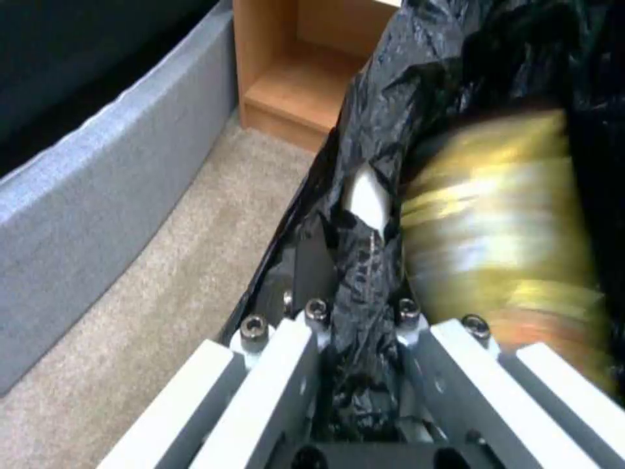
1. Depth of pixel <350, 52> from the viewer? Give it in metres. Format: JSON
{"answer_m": 0.892}
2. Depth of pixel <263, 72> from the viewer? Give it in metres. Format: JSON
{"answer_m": 0.786}
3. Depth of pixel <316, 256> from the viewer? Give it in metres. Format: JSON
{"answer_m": 0.114}
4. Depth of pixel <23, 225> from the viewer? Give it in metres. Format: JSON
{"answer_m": 0.375}
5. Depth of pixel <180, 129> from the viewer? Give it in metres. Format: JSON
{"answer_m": 0.586}
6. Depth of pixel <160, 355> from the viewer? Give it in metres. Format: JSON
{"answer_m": 0.465}
